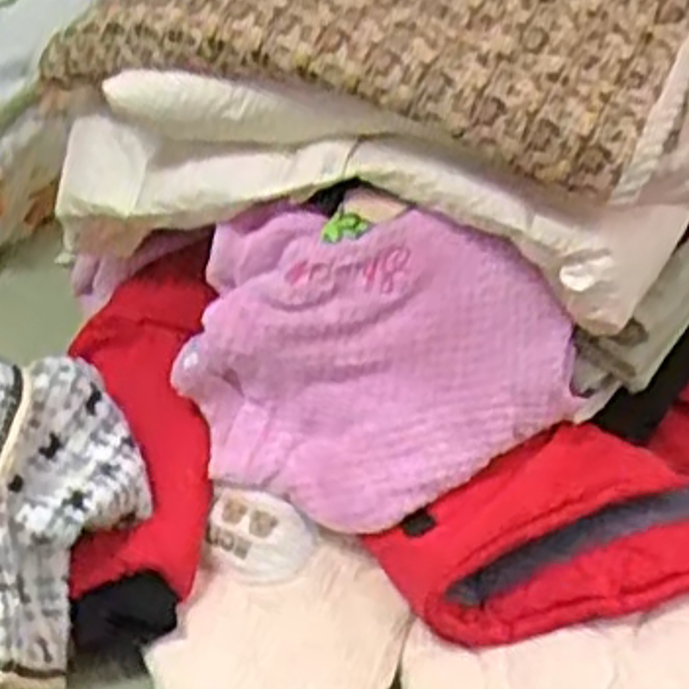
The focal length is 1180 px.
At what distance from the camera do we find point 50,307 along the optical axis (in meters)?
1.41

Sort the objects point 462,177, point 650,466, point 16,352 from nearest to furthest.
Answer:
point 462,177
point 650,466
point 16,352

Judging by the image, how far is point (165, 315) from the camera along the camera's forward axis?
39.25 inches

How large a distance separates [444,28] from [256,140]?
0.16 meters

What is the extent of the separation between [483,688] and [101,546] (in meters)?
0.31

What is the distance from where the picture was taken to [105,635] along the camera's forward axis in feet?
2.90

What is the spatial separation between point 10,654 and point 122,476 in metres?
0.17

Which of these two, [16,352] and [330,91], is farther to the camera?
[16,352]

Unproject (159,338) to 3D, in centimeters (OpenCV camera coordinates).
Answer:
(-15.5, -0.5, 99.2)

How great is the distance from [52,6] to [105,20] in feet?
1.38

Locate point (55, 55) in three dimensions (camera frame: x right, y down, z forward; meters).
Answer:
(-0.251, -0.249, 1.033)

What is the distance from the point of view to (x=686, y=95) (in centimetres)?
85.8

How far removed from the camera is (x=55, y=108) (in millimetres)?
1307

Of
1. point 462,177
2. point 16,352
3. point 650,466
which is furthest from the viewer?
point 16,352

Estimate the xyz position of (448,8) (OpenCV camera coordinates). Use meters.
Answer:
(0.076, -0.246, 0.890)

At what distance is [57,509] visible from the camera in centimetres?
83.8

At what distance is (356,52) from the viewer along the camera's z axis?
84.2 centimetres

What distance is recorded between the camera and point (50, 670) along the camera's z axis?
829 mm

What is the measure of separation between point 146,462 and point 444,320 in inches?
10.42

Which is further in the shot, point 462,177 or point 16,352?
point 16,352

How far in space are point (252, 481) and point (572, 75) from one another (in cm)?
38.4

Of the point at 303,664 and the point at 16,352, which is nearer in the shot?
the point at 303,664

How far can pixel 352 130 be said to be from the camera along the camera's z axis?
880 mm
